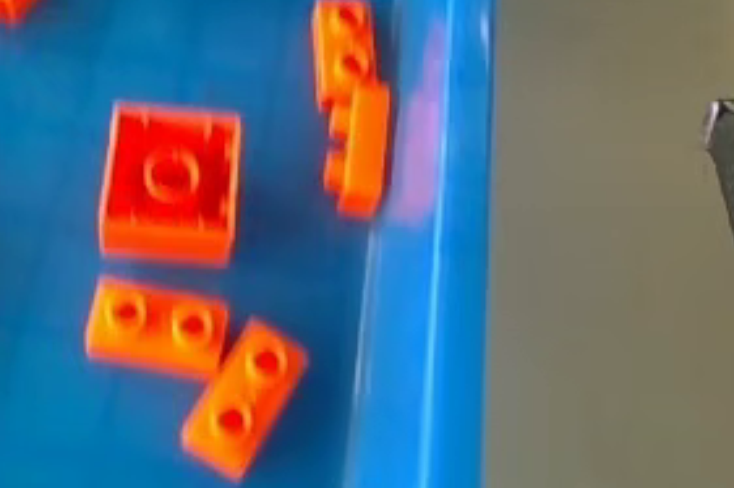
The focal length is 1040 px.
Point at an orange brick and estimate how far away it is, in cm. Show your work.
Position in the image: (252, 387)
Opposite edges: (207, 461), (283, 336)
Size in the image = √((283 - 207)² + (461 - 336)²) = 146 px
Actual size ≈ 3.0 cm
Depth = focal length × actual size / size in the image = 1040 × 3.0 / 146 = 21.4 cm
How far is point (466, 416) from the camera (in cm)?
17.0
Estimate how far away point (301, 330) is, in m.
0.232
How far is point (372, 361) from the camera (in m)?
0.225
